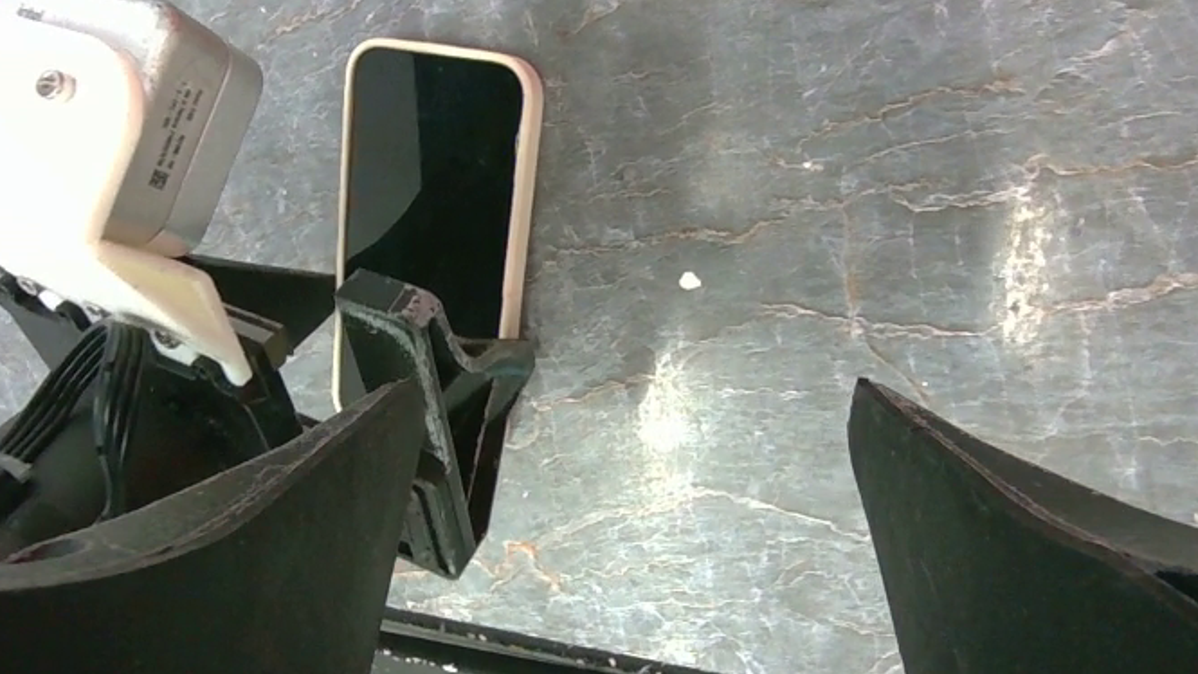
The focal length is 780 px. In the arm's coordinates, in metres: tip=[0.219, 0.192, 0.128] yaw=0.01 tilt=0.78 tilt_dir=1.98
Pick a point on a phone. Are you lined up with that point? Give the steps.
Phone: pixel (442, 101)
Where the gripper would land if it went straight down: (763, 303)
Gap right in the image ≈ -0.114 m
Gap up in the image ≈ 0.068 m
Image right, in the arm's axes = (cos(yaw), sin(yaw)) = (cos(0.01), sin(0.01)) = (1.000, 0.010)
Image up, in the arm's axes = (-sin(yaw), cos(yaw)) = (-0.010, 1.000)
Move = gap right · image right + gap up · image up = -0.114 · (1.000, 0.010) + 0.068 · (-0.010, 1.000) = (-0.115, 0.067) m
Target = tip + move = (0.219, 0.192) + (-0.115, 0.067) = (0.104, 0.259) m
Distance to move = √((-0.115)² + 0.067²) = 0.133 m
Lined up (within 0.02 m)? 0.133 ≥ 0.02, so no
